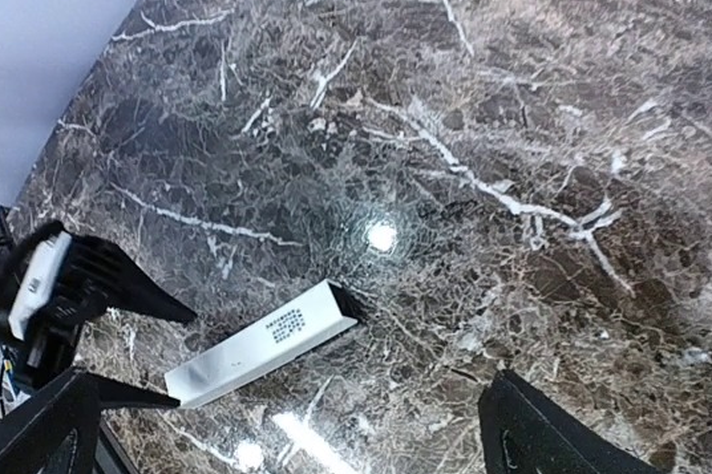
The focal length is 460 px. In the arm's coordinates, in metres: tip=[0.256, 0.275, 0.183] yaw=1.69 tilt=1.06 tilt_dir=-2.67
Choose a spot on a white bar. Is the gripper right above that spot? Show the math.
White bar: pixel (307, 321)
Going straight down, the gripper lands at: (456, 392)
Gap right in the picture ~ -0.082 m
Gap up in the picture ~ 0.050 m
Picture right, in the arm's axes = (cos(yaw), sin(yaw)) = (cos(1.69), sin(1.69)) = (-0.119, 0.993)
Picture up, in the arm's axes = (-sin(yaw), cos(yaw)) = (-0.993, -0.119)
Move = gap right * picture right + gap up * picture up = -0.082 * (-0.119, 0.993) + 0.050 * (-0.993, -0.119) = (-0.040, -0.087) m
Goal = tip + move = (0.256, 0.275) + (-0.040, -0.087) = (0.216, 0.188) m
Distance to move = sqrt((-0.040)**2 + (-0.087)**2) = 0.096 m
Lined up (within 0.02 m)? 0.096 >= 0.02, so no
